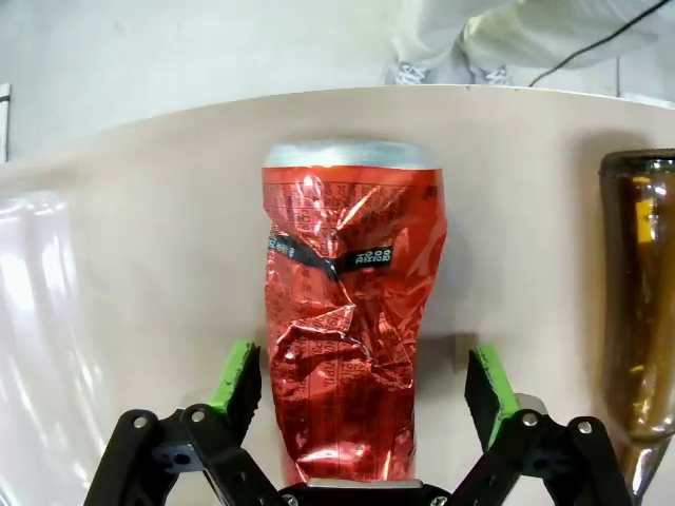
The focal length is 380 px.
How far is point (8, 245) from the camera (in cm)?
14.6
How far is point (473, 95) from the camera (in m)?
0.12
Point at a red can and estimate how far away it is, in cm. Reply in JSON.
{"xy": [344, 316], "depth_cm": 9.9}
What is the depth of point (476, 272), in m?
0.14
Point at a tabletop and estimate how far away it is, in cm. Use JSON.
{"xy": [158, 210], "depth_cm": 13.9}
